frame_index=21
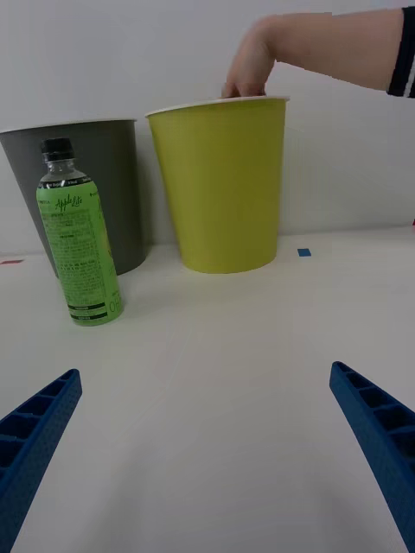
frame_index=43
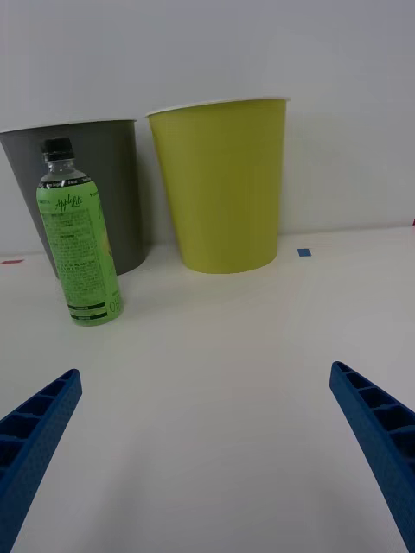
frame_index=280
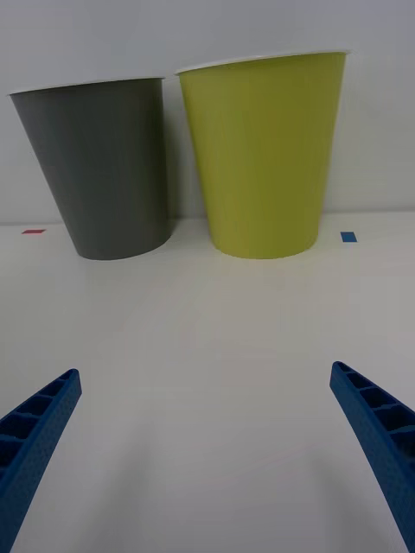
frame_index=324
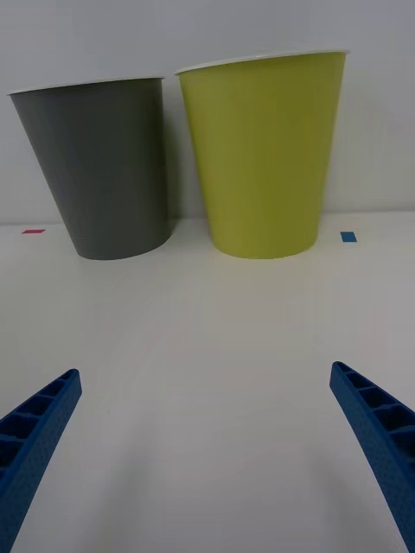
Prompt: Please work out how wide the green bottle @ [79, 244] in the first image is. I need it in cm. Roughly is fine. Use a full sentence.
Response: Edge to edge, the green bottle @ [79, 244] in the first image spans 6 centimetres.

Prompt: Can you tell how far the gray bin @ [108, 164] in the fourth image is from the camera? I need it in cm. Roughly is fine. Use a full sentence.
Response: From where the picture was taken, the gray bin @ [108, 164] in the fourth image is about 42 centimetres away.

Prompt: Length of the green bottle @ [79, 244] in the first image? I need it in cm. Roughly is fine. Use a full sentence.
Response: The actual length of the green bottle @ [79, 244] in the first image is close to 20 centimetres.

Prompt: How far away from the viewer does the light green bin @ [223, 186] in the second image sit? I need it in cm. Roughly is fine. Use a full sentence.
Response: In camera coordinates, the light green bin @ [223, 186] in the second image has a depth of 45 centimetres.

